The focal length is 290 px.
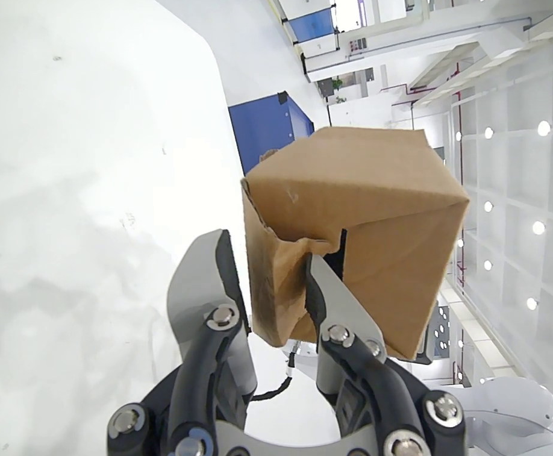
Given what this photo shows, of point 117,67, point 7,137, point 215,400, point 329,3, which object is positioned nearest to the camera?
point 215,400

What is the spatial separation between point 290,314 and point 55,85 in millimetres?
310

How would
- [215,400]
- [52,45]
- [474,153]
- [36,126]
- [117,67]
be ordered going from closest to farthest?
[215,400] → [36,126] → [52,45] → [117,67] → [474,153]

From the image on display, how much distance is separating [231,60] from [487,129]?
5.331m

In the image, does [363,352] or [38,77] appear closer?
[363,352]

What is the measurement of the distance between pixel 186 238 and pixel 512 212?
20.788ft

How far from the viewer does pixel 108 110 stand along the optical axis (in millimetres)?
343

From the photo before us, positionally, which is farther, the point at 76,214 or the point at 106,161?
the point at 106,161

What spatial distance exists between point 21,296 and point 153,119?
0.938 ft

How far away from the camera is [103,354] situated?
272 mm

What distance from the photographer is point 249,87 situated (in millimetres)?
3075

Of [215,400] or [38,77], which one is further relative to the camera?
[38,77]

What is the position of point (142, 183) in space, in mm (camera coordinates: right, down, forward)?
(-166, -55, 374)

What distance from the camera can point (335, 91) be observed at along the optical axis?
273.99 inches

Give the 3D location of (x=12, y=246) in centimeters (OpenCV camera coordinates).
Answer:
(-19.9, 1.3, 22.0)

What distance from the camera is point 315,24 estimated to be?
16.840 ft

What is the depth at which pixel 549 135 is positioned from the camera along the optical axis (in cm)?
398.0

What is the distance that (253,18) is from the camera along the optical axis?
3.593 metres

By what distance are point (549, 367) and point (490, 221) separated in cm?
291.9

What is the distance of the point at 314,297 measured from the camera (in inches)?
4.25

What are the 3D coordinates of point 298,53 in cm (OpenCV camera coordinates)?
(42.8, -335.5, 582.6)

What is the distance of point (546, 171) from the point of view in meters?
4.070

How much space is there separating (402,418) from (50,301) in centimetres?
28.0
